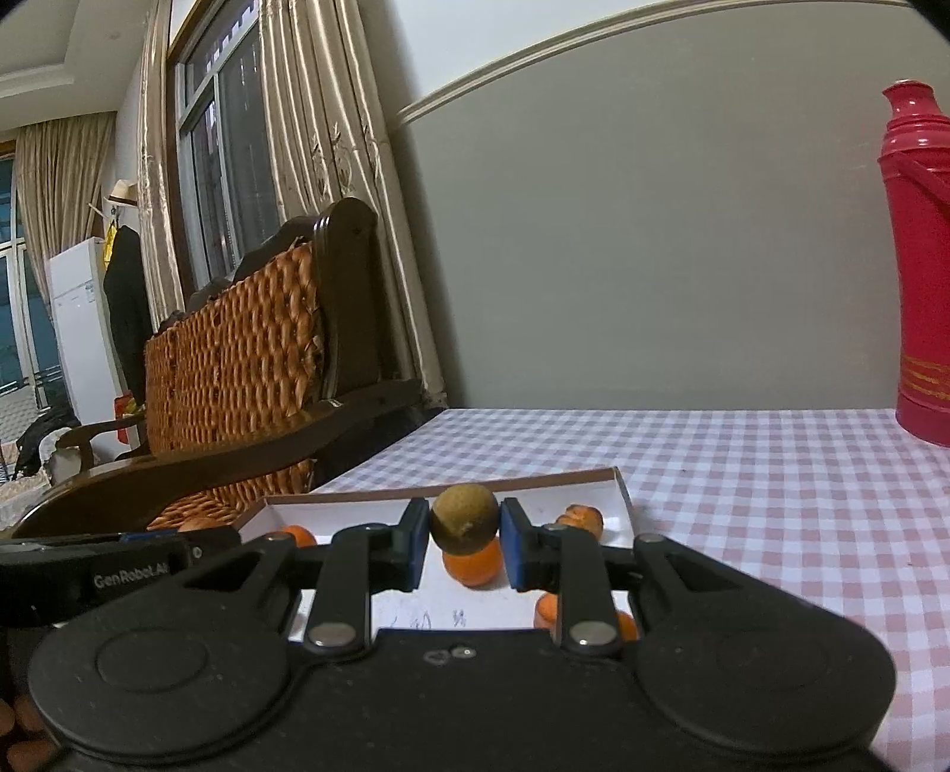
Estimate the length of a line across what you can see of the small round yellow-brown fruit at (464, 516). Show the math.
Real size ≈ 2.2 cm
Edge pixels: (464, 484), (464, 554)
Apparent size = 554 - 484 = 70 px
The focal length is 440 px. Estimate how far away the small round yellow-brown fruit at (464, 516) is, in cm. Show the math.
Depth = focal length * real size / apparent size = 440 * 2.2 / 70 = 13.8 cm
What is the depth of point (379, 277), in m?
0.729
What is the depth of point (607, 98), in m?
0.472
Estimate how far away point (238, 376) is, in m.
0.861
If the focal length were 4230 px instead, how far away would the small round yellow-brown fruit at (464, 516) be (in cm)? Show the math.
Depth = focal length * real size / apparent size = 4230 * 2.2 / 70 = 132.9 cm
